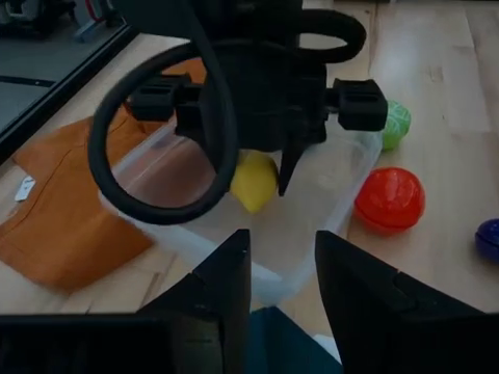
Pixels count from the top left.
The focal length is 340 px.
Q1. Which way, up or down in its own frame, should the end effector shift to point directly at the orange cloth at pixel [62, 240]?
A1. Down

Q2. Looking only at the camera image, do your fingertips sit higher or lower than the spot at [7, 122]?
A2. Lower

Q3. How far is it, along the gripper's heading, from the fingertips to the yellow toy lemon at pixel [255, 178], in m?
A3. About 0.172 m

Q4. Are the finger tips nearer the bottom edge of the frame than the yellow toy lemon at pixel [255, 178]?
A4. Yes

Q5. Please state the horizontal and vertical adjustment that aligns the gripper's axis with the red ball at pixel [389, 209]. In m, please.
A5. 0.093 m right, then 0.046 m down

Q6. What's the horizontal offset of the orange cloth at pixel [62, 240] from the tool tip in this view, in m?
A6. 0.178 m left

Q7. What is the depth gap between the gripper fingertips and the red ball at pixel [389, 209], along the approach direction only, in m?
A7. About 0.141 m

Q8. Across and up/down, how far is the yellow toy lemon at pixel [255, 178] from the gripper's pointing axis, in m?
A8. 0.010 m left, then 0.031 m down

